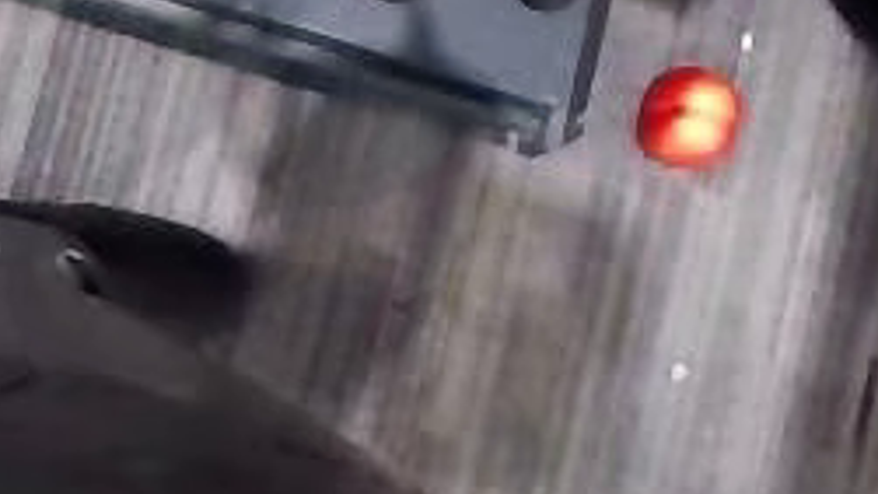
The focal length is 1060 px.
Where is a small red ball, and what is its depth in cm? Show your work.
Position in the image: (690, 110)
Edges: (638, 117), (739, 117)
Size in the image = 739 - 638 = 101 px
True size ≈ 5.2 cm
Depth = focal length * true size / size in the image = 1060 * 5.2 / 101 = 54.6 cm
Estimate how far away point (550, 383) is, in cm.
56.8
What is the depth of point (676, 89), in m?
0.548
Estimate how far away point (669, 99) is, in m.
0.548
